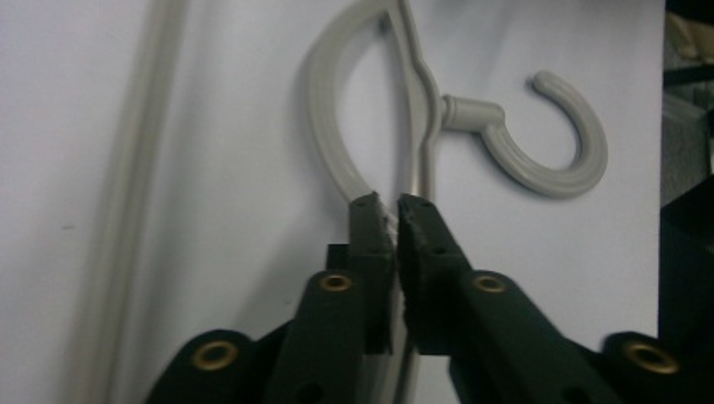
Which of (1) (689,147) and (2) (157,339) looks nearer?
(2) (157,339)

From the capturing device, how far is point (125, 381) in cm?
10.2

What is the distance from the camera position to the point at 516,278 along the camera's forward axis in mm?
135

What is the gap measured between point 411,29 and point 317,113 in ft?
0.22

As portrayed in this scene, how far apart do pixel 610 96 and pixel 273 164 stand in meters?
0.17

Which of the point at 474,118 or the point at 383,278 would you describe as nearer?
the point at 383,278

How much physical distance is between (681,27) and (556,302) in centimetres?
180.1

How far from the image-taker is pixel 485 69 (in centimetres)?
17.3

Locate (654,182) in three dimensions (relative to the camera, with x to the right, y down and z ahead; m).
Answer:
(0.137, -0.009, 0.166)

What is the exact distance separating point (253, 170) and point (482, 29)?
137 millimetres

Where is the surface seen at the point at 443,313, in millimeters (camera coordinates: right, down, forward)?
(18, 24, 76)

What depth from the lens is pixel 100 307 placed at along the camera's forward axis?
108mm

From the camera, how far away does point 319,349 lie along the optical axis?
5.5 cm

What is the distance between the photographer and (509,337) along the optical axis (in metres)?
0.06

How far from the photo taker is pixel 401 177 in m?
0.14

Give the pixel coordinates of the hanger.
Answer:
[322,98]

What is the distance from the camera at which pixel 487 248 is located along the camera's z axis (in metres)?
0.14

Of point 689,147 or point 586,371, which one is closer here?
point 586,371
